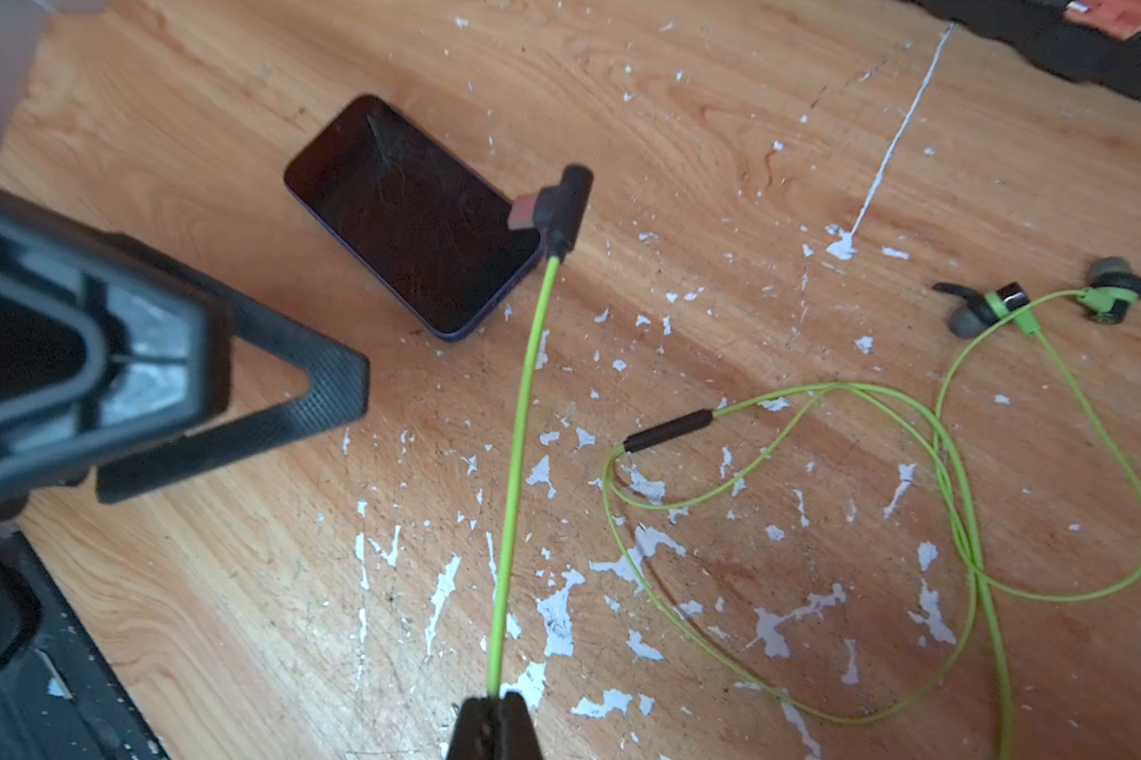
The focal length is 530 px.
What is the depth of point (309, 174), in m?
0.30
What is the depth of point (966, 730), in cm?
18.0
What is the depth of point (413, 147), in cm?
29.6
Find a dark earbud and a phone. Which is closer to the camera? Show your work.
Dark earbud: at (980, 311), depth: about 21.0 cm
Phone: at (402, 202), depth: about 28.4 cm
Compare the depths: 21.0 < 28.4
Closer: dark earbud
